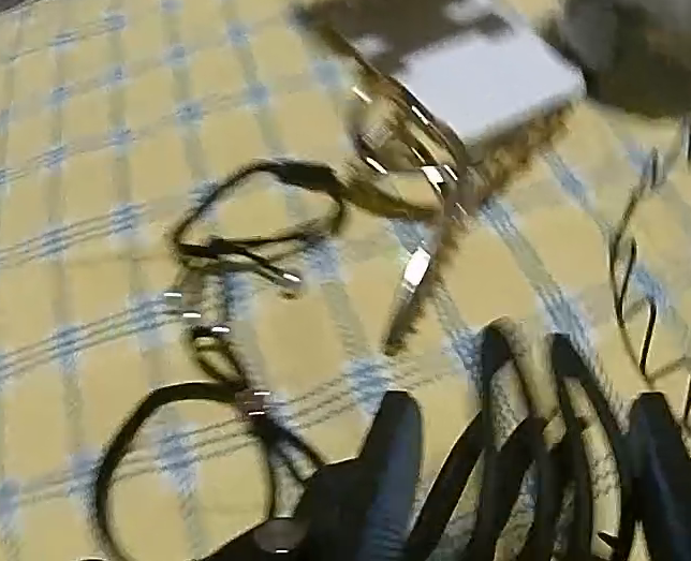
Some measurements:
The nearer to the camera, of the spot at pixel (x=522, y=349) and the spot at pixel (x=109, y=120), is the spot at pixel (x=522, y=349).
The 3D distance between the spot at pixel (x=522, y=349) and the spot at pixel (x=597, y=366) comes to 0.021 m.
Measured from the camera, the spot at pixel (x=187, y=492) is 0.167 m away.
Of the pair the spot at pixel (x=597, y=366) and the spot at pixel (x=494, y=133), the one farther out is the spot at pixel (x=494, y=133).
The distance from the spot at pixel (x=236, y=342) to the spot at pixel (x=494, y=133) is 0.111 m.
